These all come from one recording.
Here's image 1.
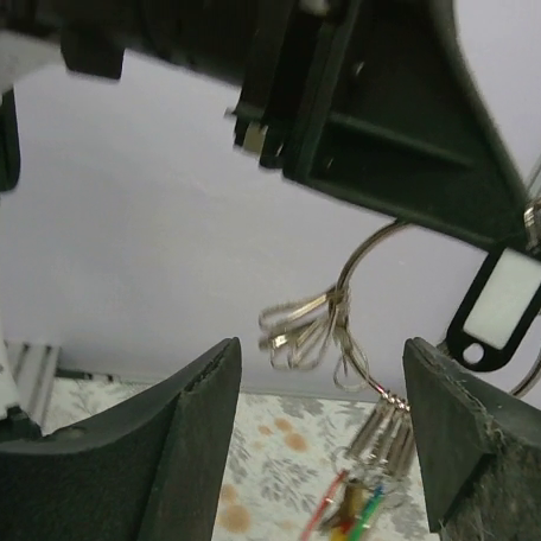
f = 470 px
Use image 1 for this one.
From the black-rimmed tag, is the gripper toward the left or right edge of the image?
left
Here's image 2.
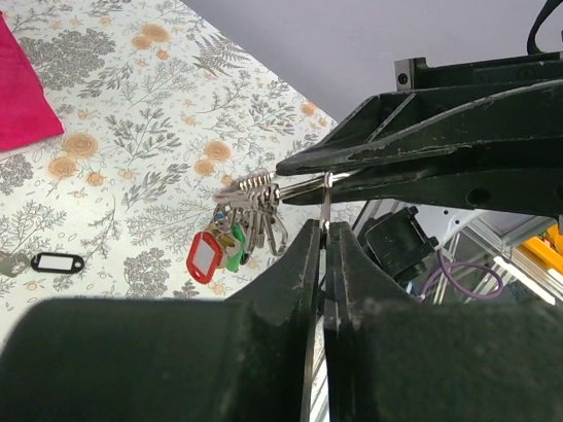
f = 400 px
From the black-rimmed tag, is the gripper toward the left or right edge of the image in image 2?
right
